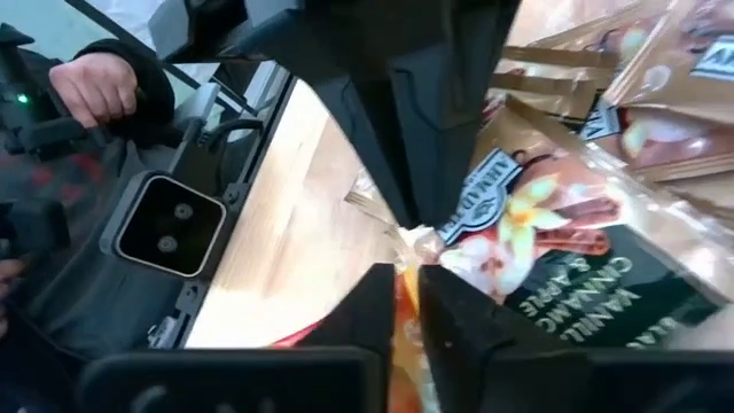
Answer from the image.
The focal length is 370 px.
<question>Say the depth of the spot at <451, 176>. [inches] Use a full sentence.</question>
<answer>Along the camera's viewing axis, the spot at <451, 176> is 4.2 in out.</answer>
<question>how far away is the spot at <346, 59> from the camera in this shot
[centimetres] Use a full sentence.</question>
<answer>The spot at <346, 59> sits 11.0 cm from the camera.</answer>
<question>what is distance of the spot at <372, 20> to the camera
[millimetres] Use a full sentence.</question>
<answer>The spot at <372, 20> sits 103 mm from the camera.</answer>
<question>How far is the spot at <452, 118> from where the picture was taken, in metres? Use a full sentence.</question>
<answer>Measured from the camera, the spot at <452, 118> is 0.105 m away.</answer>
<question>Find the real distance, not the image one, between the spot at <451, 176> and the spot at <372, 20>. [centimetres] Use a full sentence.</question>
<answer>The segment joining the spot at <451, 176> and the spot at <372, 20> has a length of 4.9 cm.</answer>
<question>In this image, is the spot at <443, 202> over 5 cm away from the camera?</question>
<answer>Yes</answer>
